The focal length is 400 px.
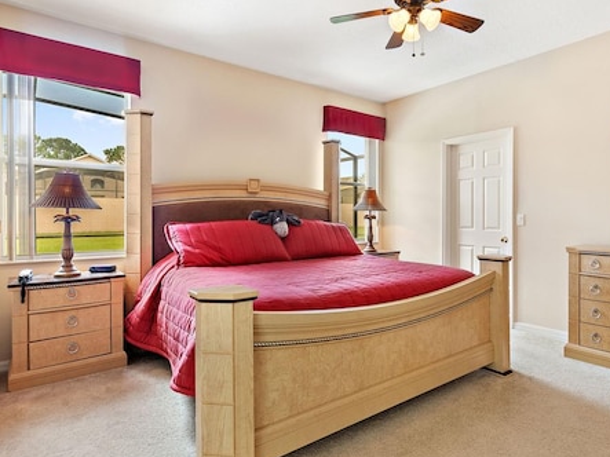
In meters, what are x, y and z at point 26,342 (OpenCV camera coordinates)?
(-1.75, 0.72, 2.73)

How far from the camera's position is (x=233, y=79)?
4082 mm

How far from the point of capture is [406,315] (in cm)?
216

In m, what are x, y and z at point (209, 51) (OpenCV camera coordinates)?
(-0.88, -1.67, 3.78)

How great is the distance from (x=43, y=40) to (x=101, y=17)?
1.47ft

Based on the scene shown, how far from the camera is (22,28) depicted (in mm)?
3111

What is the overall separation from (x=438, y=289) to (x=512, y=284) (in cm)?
188

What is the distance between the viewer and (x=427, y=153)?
4714 millimetres

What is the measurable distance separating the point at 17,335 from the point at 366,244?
3.27m

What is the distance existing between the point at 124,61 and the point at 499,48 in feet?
10.8

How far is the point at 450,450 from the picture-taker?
1.86 m

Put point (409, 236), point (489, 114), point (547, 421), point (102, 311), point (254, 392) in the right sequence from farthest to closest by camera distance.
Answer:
point (409, 236), point (489, 114), point (102, 311), point (547, 421), point (254, 392)

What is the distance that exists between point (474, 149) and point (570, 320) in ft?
6.80

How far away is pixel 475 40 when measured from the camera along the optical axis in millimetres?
3297

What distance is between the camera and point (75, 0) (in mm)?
2969

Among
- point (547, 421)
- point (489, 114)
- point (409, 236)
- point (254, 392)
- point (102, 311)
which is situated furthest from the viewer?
point (409, 236)

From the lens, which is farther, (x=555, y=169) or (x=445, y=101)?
(x=445, y=101)

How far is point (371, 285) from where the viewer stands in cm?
220

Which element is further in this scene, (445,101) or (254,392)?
(445,101)

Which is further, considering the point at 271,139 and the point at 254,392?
the point at 271,139

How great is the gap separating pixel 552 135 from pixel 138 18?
3.71 m

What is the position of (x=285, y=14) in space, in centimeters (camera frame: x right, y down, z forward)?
(-14, -165, 302)

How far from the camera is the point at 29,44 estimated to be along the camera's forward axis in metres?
3.02
